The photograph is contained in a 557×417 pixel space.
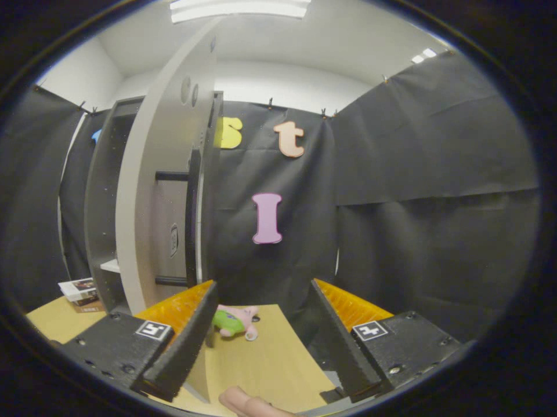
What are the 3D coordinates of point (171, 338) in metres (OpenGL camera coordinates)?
(-0.048, -0.069, -0.057)

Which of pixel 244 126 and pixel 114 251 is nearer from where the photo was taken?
pixel 114 251

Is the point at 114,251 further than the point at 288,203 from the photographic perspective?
No

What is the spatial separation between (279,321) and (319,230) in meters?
0.55

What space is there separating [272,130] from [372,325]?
3.367ft

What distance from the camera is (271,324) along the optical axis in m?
0.66

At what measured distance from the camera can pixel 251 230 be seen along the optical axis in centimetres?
88.5

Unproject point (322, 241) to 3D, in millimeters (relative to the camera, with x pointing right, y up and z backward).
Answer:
(236, -195, -971)

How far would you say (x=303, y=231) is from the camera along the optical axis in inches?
37.29

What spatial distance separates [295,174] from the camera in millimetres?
937

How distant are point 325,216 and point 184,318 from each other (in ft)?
3.11

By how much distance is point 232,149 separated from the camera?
2.937 feet

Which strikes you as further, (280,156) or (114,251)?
(280,156)

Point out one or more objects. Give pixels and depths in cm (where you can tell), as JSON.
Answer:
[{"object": "shoe cabinet", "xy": [101, 197], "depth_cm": 42.1}, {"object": "dark vertical handle", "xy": [191, 214]}, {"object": "table", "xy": [261, 358]}]

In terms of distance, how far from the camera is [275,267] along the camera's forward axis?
2.964 feet

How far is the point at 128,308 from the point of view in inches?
16.81

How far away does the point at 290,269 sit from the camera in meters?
0.92

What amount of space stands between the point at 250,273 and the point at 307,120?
39.85 inches
